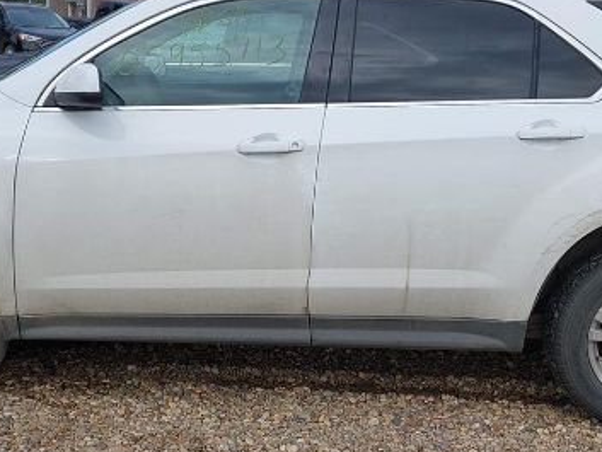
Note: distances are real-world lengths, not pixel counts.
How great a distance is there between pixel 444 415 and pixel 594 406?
0.62 metres

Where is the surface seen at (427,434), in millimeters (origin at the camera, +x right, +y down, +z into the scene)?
(517, 856, 4427)

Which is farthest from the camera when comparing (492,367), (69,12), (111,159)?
(69,12)

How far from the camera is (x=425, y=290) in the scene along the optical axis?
443 cm

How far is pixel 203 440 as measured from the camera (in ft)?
13.9

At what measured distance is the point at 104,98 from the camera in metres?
4.40

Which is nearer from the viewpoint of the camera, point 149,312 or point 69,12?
point 149,312

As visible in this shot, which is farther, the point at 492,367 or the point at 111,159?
the point at 492,367

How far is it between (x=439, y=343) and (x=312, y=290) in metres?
0.58

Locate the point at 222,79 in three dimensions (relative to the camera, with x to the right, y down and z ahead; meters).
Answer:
(-0.33, -0.61, 4.48)

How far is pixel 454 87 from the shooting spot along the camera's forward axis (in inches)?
176

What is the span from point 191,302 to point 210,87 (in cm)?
89

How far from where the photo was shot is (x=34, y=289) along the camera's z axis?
14.3 feet

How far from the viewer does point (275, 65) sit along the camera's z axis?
4509 mm

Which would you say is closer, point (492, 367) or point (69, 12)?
point (492, 367)

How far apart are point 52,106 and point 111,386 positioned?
4.22 feet

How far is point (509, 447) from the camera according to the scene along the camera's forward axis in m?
4.33

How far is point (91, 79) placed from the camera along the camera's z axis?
4.22m

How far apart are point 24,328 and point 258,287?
99 centimetres

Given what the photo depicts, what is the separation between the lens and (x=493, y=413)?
4679mm

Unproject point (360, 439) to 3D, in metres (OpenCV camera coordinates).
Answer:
(0.24, 0.86, 4.34)

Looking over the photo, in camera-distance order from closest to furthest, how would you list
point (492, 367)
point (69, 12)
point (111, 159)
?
point (111, 159)
point (492, 367)
point (69, 12)

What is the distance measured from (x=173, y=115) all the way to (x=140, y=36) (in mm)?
369
